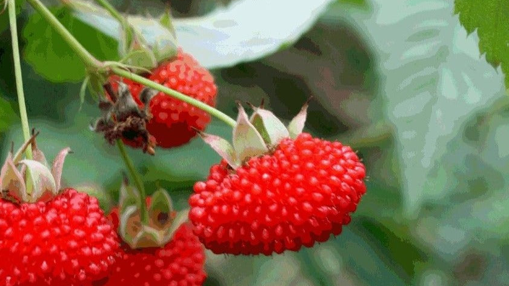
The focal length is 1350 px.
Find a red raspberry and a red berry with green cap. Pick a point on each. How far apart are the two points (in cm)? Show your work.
Red raspberry: at (22, 249), depth: about 15.4 cm
Red berry with green cap: at (275, 189), depth: about 16.1 cm
Offset in the image plane: about 3.0 cm
Depth offset = 16.1 - 15.4 = 0.7 cm
Total distance = sqrt(offset in the image plane^2 + depth offset^2) = sqrt(3.0^2 + 0.7^2) = 3.1 cm
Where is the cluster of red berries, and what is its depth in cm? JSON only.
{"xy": [94, 246], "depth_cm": 15.8}
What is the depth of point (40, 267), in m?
0.153
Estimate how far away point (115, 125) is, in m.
0.174
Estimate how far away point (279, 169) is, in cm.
16.4
